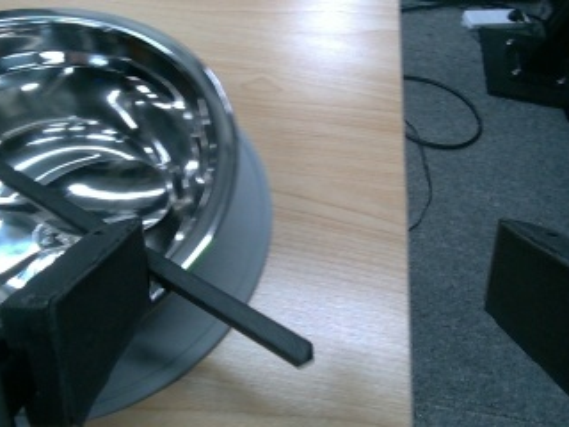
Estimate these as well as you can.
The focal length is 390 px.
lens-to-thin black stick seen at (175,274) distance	9.0 cm
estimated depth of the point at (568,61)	124.4 cm
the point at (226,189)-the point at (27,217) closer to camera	the point at (226,189)
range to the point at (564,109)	115.5 cm
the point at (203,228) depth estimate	11.1 cm
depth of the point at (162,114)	15.7 cm
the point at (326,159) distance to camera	19.0 cm
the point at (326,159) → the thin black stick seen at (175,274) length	11.8 cm
